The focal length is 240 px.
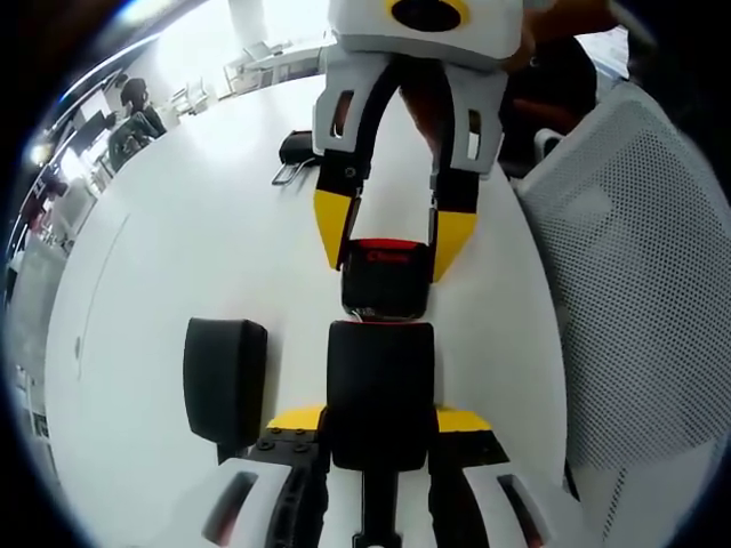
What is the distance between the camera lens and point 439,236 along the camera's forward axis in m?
0.124

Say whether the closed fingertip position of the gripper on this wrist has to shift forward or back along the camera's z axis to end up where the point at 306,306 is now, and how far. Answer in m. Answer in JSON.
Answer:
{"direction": "forward", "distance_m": 0.031}

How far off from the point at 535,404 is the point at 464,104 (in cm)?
17.5

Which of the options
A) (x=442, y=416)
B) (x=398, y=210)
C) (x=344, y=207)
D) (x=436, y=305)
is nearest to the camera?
(x=442, y=416)

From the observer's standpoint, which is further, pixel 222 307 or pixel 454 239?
pixel 222 307

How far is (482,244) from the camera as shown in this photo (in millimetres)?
163

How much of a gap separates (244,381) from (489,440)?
117 mm

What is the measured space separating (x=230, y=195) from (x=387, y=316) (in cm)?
20.0

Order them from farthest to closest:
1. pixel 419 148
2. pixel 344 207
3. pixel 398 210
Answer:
1. pixel 419 148
2. pixel 398 210
3. pixel 344 207

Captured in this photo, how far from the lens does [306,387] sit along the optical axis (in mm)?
127

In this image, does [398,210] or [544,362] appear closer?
[544,362]

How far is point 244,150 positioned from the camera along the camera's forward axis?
0.235 meters

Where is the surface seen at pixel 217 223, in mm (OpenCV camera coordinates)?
(-148, -63, 182)

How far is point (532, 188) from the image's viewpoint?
18.3 cm

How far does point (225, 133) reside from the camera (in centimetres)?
27.4

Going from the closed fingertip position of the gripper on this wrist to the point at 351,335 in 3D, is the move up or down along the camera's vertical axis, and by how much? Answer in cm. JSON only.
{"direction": "up", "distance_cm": 3.9}

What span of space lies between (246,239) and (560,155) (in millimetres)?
285

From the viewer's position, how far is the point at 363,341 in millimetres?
107

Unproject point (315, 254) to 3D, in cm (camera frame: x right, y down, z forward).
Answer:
(-4.3, -2.6, 16.3)

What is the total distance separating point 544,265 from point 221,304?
26.2 cm

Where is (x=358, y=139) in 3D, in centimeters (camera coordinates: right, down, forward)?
(-1.0, -7.7, 10.5)

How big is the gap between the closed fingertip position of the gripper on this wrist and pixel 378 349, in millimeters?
34

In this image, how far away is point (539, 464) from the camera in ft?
0.322

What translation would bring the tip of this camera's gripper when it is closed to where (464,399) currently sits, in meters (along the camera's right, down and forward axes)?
(0.045, 0.002, 0.006)

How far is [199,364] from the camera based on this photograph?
0.104m

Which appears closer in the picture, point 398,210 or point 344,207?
point 344,207

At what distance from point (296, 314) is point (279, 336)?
18 millimetres
